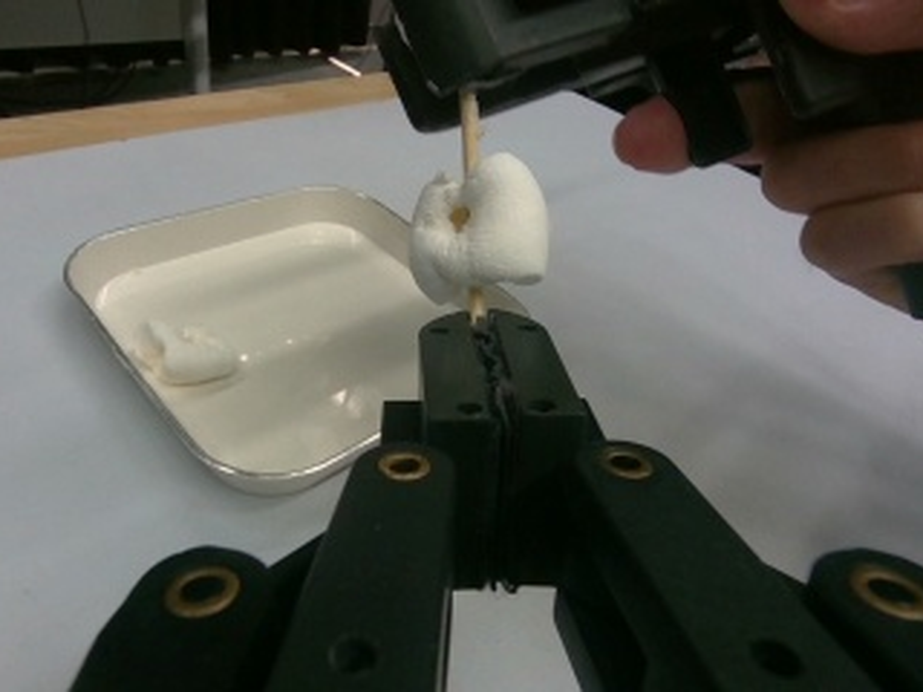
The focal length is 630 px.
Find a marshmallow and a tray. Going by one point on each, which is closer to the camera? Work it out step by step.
Marshmallow: at (183, 353), depth ≈ 21.7 cm
Tray: at (275, 269), depth ≈ 28.8 cm
Comparison: 21.7 < 28.8
Closer: marshmallow
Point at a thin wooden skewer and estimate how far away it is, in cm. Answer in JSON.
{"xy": [465, 96], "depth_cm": 12.1}
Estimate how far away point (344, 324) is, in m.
0.267
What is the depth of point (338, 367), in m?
0.246
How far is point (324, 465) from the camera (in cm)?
19.1
